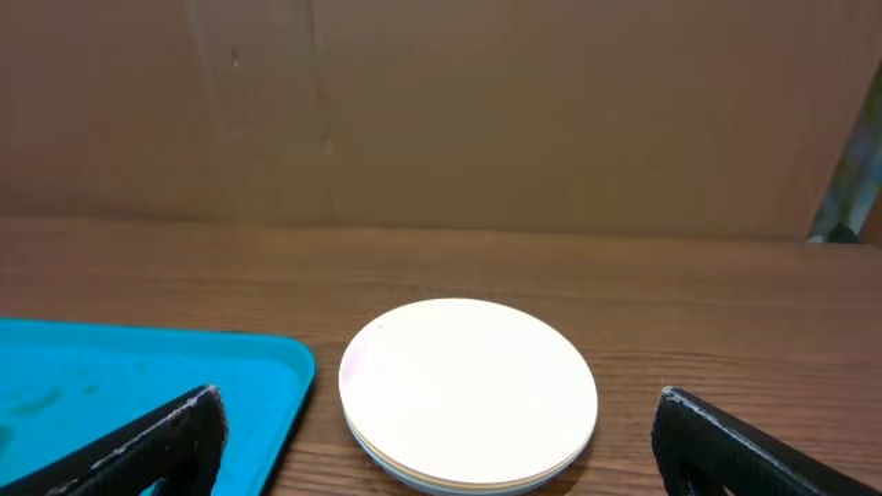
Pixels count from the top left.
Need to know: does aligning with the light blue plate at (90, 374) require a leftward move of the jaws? yes
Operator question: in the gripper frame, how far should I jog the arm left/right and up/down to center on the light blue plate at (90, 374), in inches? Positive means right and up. [-11.2, -6.8]
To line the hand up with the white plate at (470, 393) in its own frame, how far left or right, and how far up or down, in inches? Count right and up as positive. [0.9, -6.2]
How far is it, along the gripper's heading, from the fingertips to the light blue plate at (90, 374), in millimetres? 210
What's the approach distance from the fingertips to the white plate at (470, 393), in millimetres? 177
